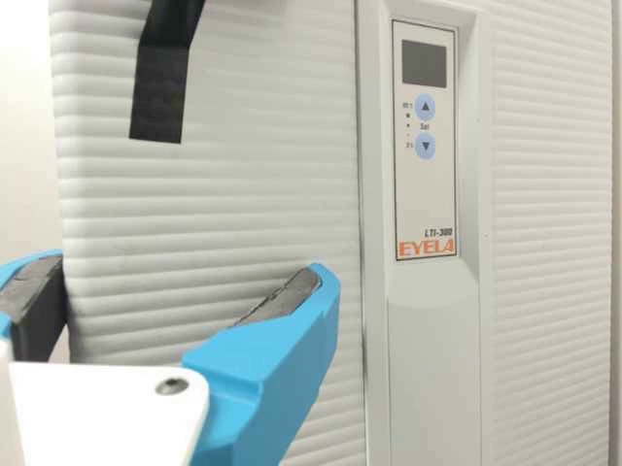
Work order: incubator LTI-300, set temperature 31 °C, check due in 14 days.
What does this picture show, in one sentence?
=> It shows a blue gripper close to the ribbed white front of a piece of equipment with a small control panel.
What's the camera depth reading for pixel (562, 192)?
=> 208 millimeters.
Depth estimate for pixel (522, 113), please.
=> 193 millimeters.
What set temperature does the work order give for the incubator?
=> 31 °C
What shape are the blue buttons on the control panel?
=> Round
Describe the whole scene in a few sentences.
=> A gripper with blue and white parts and dark grey pads is in front of a white appliance with a ribbed surface. On the appliance is a narrow control panel with a dark display, two blue arrow buttons and an orange brand name. A strip of black material hangs at the upper left.
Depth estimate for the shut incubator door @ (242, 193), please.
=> 134 millimeters.
